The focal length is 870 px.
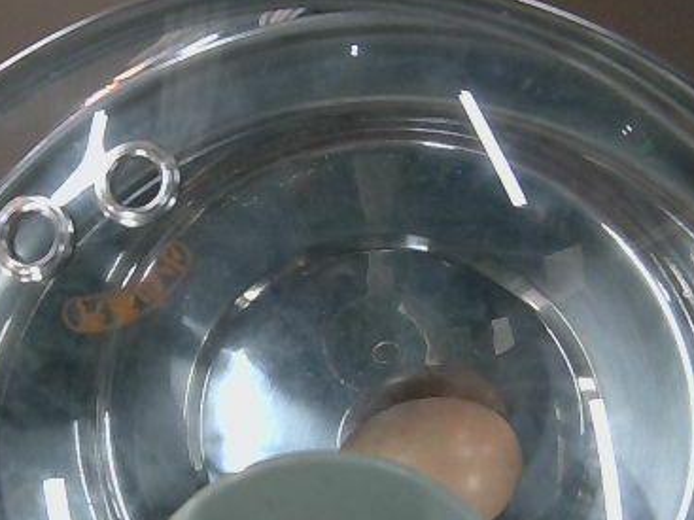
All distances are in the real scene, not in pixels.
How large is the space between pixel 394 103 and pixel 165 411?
0.10 m

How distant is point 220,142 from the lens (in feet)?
0.70

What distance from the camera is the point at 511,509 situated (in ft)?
0.83

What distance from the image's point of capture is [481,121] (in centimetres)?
21.0

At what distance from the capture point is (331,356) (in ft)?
0.81

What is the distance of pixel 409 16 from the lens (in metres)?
0.20

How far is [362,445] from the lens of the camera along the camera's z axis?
0.26 m

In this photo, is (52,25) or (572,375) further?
(52,25)

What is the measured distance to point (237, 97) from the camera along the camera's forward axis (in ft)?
0.68

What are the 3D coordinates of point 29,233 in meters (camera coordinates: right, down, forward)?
(-0.077, -0.007, 0.207)

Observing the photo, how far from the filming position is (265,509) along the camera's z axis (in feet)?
0.51

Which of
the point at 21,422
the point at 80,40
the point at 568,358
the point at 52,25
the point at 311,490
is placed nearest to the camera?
the point at 311,490

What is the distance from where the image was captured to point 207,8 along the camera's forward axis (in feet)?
0.65

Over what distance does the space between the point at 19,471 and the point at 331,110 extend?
0.12m

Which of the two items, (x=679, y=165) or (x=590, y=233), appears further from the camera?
(x=590, y=233)

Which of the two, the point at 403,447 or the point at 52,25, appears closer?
the point at 403,447

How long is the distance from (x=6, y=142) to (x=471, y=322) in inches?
5.09

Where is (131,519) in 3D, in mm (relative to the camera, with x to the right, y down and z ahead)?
(-59, 71, 231)

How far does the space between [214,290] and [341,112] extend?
0.06 meters

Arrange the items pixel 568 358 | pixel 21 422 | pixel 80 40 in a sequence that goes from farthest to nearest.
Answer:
pixel 568 358 > pixel 21 422 > pixel 80 40

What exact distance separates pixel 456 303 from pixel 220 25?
0.10 meters

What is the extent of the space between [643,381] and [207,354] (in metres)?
0.12

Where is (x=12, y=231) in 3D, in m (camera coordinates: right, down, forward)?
(-0.081, -0.007, 0.205)
